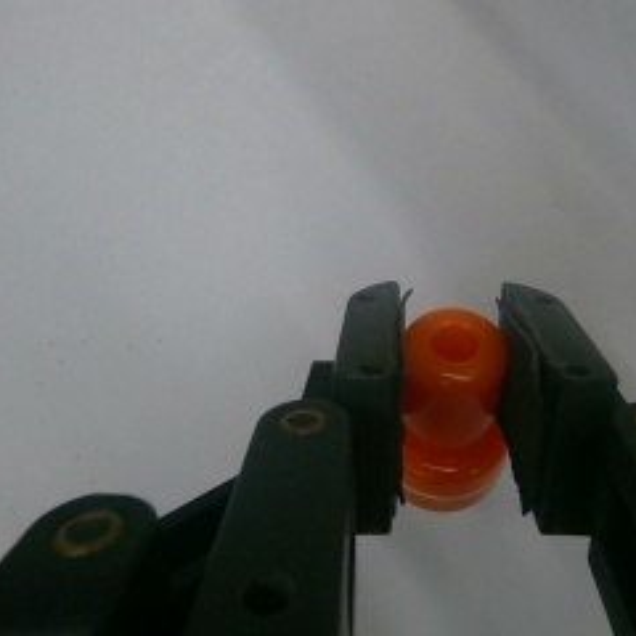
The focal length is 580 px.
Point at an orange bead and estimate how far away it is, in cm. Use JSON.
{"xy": [454, 404], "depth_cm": 9.4}
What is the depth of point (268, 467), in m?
0.064
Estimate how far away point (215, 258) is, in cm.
15.8
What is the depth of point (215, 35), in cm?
16.9
